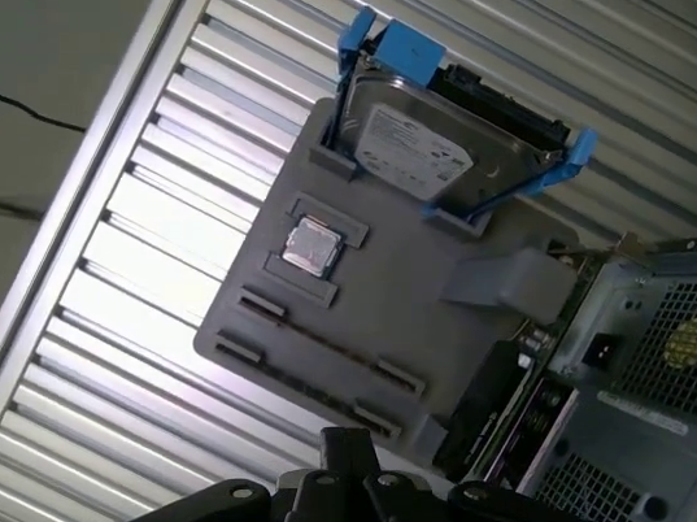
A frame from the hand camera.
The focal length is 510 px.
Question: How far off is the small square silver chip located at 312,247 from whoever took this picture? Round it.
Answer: I'd say 35 centimetres.

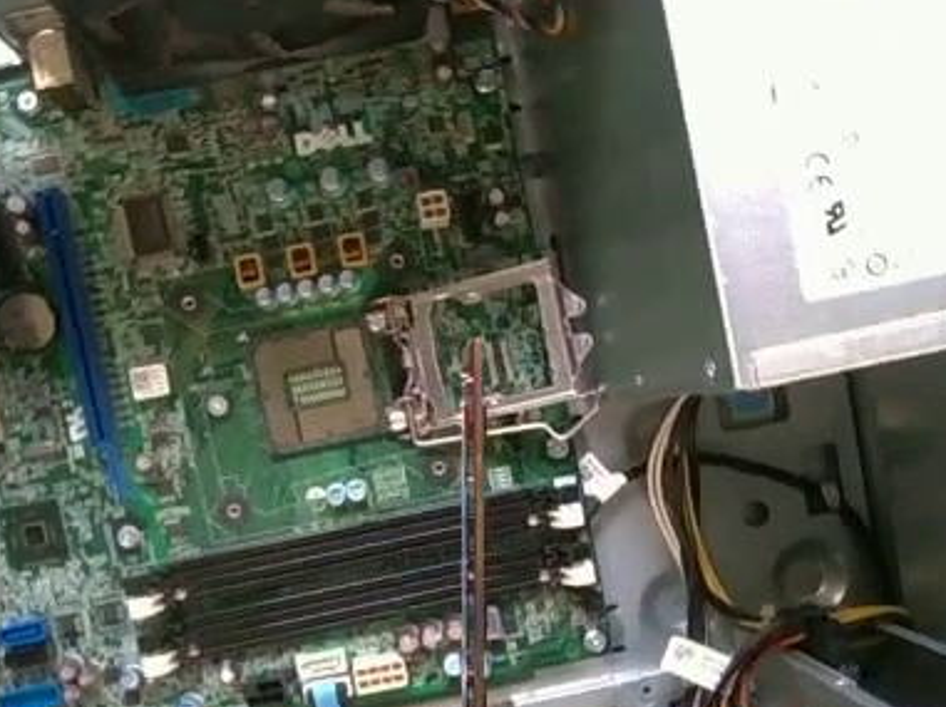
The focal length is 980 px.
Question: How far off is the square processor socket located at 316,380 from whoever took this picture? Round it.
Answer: I'd say 35 centimetres.

